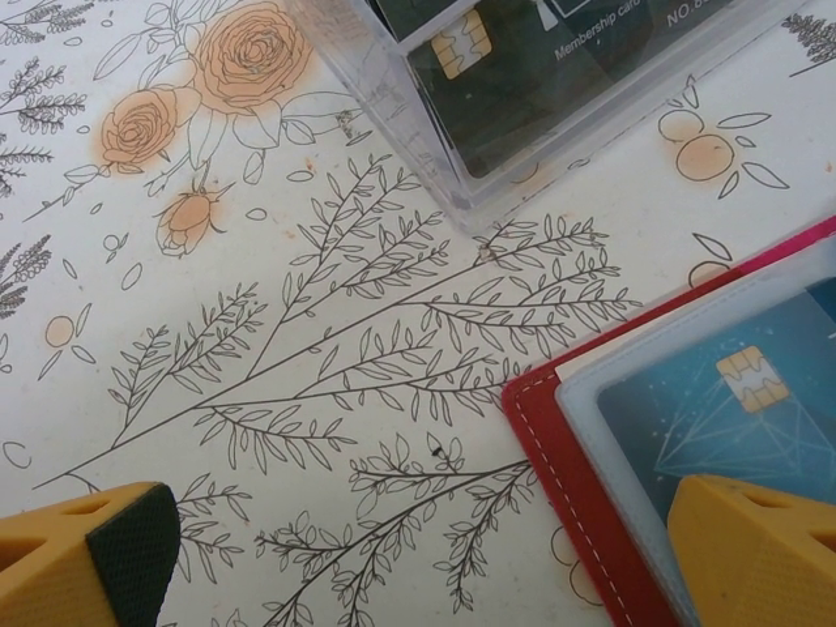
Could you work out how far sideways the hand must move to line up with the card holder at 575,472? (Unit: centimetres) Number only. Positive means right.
3.2
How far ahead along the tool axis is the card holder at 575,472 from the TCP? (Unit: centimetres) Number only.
1.3
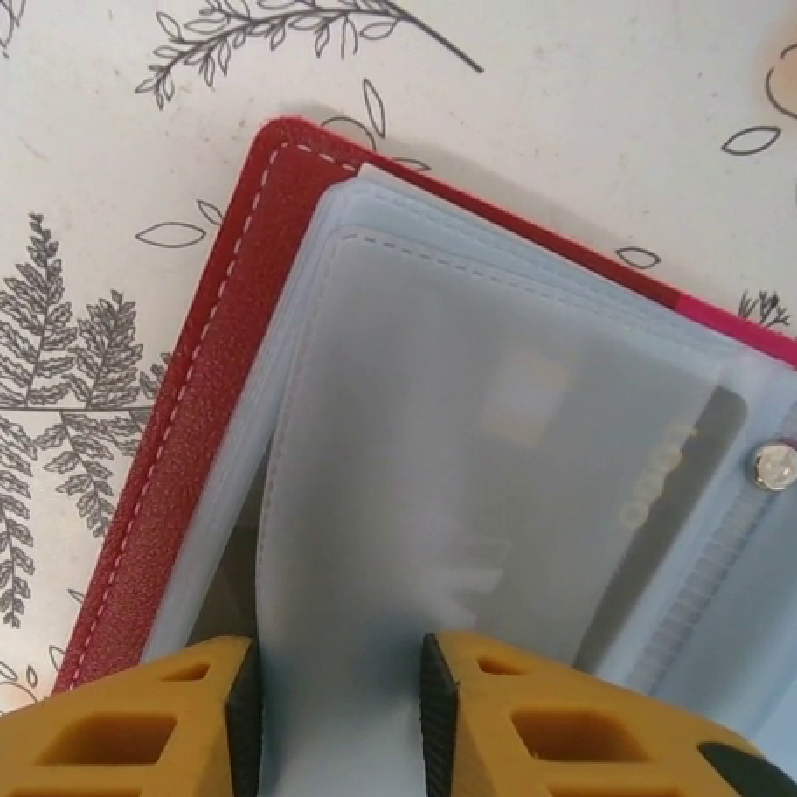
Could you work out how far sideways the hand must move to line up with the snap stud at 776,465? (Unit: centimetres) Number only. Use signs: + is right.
5.8
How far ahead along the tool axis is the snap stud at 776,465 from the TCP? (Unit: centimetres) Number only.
1.0
